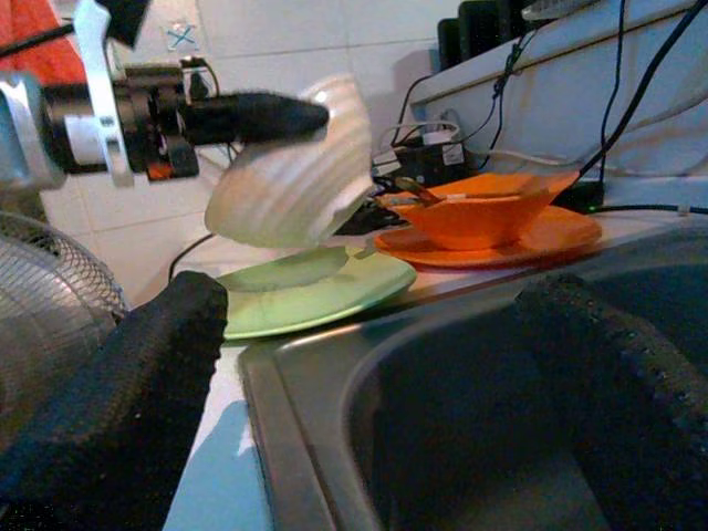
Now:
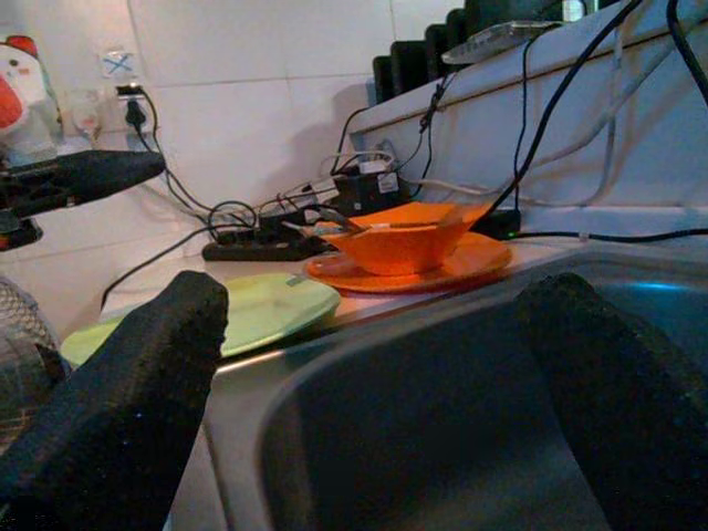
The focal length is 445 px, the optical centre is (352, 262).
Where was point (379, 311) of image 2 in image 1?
[458, 286]
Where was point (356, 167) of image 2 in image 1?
[419, 138]
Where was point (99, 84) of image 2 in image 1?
[163, 58]
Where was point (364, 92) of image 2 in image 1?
[427, 59]
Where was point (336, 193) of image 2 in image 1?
[398, 165]
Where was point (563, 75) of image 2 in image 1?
[674, 23]
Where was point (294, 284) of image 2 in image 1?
[363, 258]
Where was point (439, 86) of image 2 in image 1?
[516, 47]
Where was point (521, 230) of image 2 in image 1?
[605, 204]
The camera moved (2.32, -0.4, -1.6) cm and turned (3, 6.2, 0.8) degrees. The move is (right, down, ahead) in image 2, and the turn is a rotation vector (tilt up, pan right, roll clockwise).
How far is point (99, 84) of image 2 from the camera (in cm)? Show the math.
Match in image 1: (163, 58)
Lens distortion: small
With the camera's turn undone = (163, 58) rotated by (-3, -6.2, -0.8) degrees = (106, 79)
Shift in x = 106 - 99 = 7 px, too small to triangulate
Depth ≈ 80.3 cm
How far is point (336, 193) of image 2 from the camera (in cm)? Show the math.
Match in image 1: (398, 165)
Lens distortion: small
With the camera's turn undone = (398, 165) rotated by (-3, -6.2, -0.8) degrees = (348, 189)
Shift in x = 348 - 336 = 12 px
Pixels from centre = 348 - 352 = -4 px
Depth = (focal length · move right - pixels from centre · move ahead) / shift = (445 · 2.32 - (-4) · (-1.6)) / 12 = (1032.4 - 6.4) / 12 = 1026 / 12 = 85.5 cm
